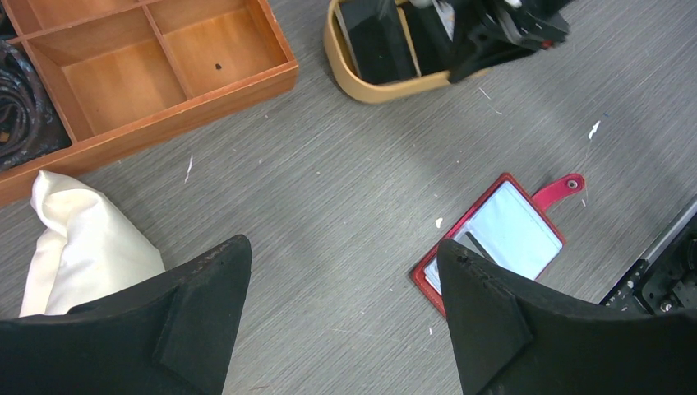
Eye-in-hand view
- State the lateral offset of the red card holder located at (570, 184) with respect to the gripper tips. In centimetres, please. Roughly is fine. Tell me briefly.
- From here, 24 cm to the right.
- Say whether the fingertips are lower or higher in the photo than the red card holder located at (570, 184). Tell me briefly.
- In the photo, the fingertips appear lower than the red card holder located at (570, 184).
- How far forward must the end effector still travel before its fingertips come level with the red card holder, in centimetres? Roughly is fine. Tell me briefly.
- Something like 17 cm.
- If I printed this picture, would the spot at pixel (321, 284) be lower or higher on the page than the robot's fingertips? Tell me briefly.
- The spot at pixel (321, 284) is lower in the picture.
